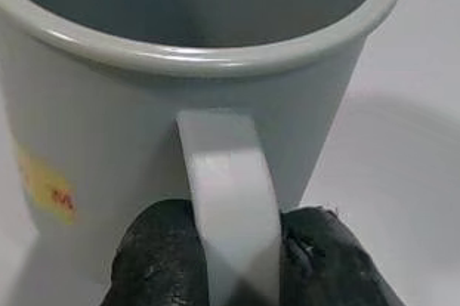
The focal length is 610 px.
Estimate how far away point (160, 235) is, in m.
0.078
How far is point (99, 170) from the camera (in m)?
0.111
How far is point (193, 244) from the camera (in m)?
0.077
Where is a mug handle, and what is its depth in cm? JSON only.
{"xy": [222, 194], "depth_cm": 8.2}
